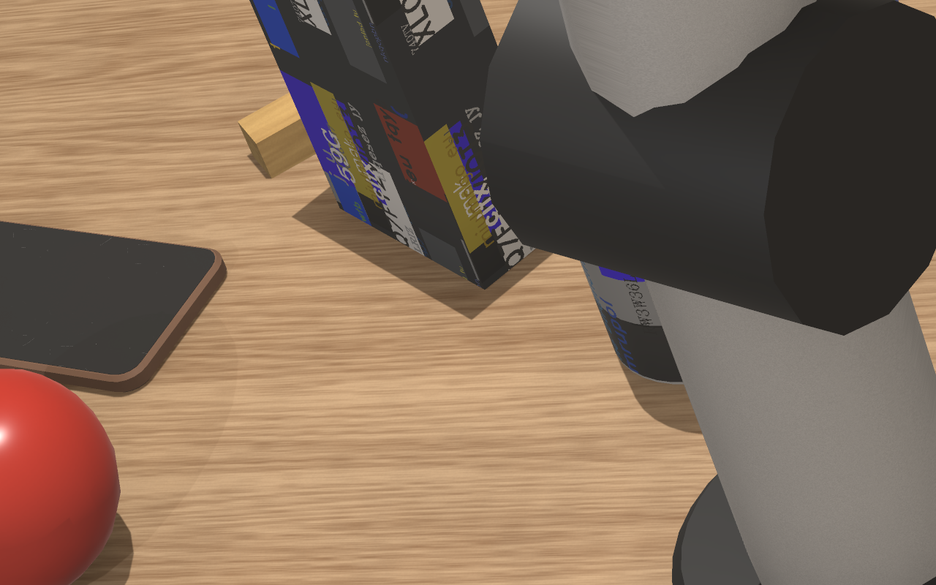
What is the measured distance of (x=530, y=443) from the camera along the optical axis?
1304 millimetres

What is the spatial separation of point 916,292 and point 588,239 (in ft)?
0.83

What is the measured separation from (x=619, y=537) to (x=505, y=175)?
21.1 cm

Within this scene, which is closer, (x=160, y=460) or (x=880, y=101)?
(x=880, y=101)

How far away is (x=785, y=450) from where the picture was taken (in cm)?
111.2

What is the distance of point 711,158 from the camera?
1.03 meters

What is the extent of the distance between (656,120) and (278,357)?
0.36 metres

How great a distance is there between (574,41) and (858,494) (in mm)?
164

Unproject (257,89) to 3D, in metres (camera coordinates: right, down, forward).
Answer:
(-0.080, -0.077, 1.503)

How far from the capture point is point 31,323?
142.3 centimetres

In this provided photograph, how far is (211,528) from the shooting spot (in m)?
1.32

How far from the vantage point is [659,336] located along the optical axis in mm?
1284

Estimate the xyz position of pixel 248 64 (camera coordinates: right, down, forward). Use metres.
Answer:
(-0.084, -0.087, 1.517)

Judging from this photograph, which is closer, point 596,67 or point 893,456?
point 596,67

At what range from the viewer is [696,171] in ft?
3.39

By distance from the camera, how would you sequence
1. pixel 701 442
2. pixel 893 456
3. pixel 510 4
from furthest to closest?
pixel 510 4 > pixel 701 442 > pixel 893 456

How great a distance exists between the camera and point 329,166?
1.41 m
